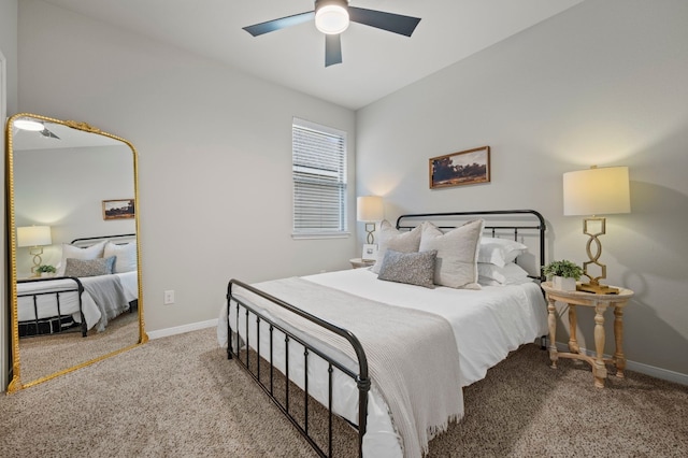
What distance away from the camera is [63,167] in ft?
7.32

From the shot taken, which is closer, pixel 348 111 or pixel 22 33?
pixel 22 33

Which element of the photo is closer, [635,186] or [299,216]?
[635,186]

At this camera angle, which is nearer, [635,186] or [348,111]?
[635,186]

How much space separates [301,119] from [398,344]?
3.29 meters

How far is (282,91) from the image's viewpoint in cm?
358

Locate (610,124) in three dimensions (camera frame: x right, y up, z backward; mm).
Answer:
(2023, 797, -2172)

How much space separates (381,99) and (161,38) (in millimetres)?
2568

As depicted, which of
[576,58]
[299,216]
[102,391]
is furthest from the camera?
[299,216]

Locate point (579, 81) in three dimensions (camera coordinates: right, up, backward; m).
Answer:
(1.90, 1.19, -2.30)

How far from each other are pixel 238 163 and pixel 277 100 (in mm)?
988

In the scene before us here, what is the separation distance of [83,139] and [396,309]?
110 inches

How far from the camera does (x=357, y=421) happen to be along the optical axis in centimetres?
117

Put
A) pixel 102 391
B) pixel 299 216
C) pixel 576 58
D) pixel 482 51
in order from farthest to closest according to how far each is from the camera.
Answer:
pixel 299 216 → pixel 482 51 → pixel 576 58 → pixel 102 391

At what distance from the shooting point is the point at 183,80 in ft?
9.44

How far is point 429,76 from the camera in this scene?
336cm

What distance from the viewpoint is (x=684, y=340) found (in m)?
1.91

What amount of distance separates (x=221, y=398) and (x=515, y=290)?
215cm

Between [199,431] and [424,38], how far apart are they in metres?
3.43

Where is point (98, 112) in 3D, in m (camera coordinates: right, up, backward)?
(-2.12, 1.01, -2.47)

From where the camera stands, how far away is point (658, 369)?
1.99 m

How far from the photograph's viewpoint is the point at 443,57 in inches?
118

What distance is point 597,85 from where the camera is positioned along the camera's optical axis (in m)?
2.22
